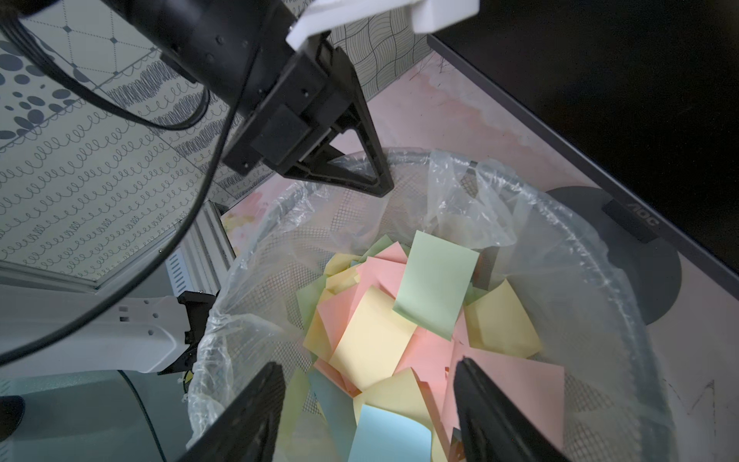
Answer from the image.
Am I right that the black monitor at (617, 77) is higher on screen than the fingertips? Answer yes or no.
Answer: yes
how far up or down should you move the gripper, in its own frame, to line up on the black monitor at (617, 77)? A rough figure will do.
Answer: up by 94 millimeters
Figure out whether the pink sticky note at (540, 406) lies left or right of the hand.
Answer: right
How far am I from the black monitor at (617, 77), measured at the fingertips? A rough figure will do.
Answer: 265 millimeters
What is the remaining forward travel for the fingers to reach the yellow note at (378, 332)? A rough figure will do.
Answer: 110 millimeters
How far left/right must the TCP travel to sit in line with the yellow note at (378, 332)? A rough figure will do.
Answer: right by 10 millimeters
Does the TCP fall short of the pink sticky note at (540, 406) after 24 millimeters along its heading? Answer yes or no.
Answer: yes
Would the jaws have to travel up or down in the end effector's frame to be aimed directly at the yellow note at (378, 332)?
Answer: down
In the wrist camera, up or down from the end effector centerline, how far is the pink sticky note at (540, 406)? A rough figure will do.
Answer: down by 87 millimeters
